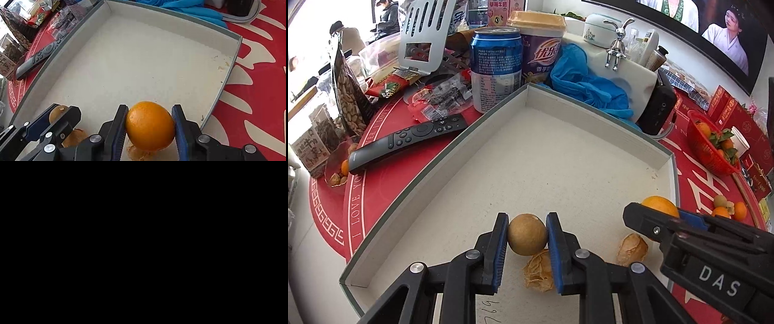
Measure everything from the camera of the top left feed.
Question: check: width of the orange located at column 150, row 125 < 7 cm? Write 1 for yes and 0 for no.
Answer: 1

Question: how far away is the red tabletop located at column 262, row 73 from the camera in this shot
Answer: 14.4 cm

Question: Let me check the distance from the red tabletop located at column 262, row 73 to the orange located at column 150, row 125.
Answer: 14.2 cm

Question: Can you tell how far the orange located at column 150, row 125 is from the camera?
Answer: 9.3 cm

